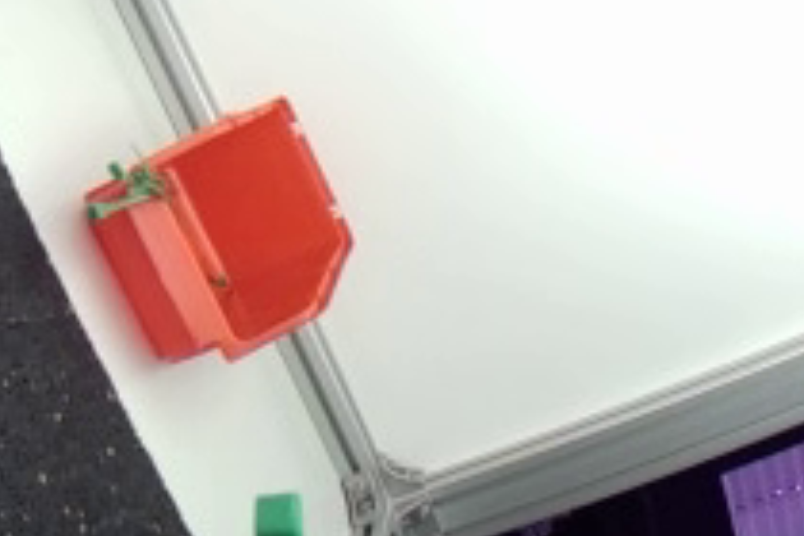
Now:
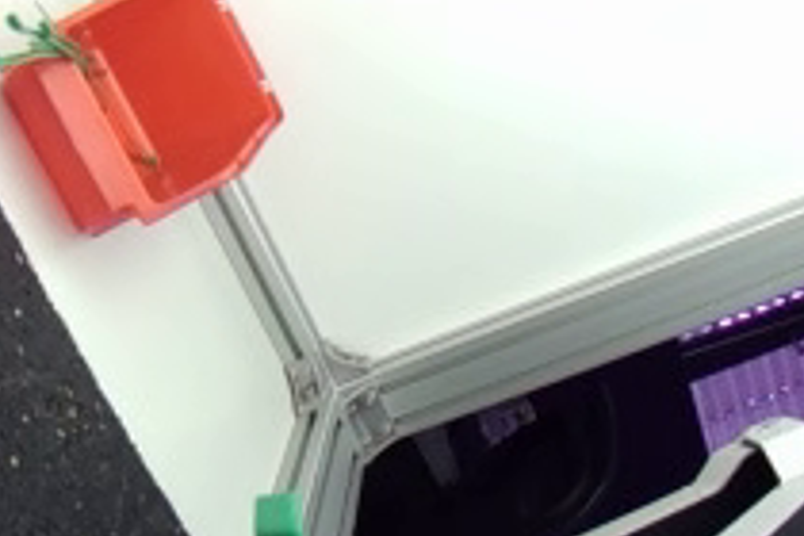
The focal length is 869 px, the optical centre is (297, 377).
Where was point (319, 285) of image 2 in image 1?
[378, 404]
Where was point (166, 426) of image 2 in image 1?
out of view
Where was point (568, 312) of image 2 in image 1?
[617, 432]
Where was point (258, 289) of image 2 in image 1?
[318, 404]
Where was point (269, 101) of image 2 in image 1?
[339, 227]
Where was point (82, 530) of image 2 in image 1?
out of view
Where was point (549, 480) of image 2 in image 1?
out of view
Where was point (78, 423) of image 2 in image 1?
out of view
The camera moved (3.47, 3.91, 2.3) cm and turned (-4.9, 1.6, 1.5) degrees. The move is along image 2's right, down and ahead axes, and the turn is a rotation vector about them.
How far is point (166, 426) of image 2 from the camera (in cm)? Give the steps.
Same point in image 1: out of view, so can't triangulate
Estimated depth: about 60.4 cm
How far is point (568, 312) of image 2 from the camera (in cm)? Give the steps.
Same point in image 1: (617, 432)
Lens distortion: too large to triangulate
Estimated depth: about 82.8 cm
